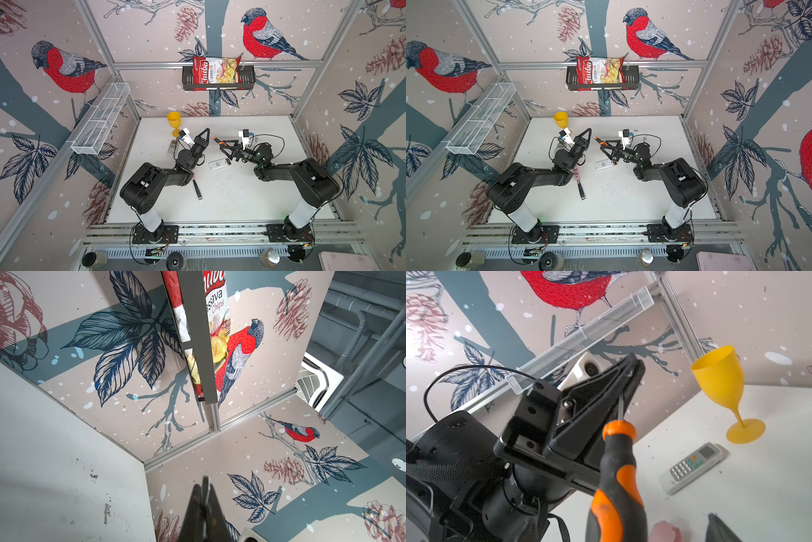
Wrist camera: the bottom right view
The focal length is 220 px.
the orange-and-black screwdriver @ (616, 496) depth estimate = 9 centimetres
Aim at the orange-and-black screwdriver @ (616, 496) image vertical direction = Up
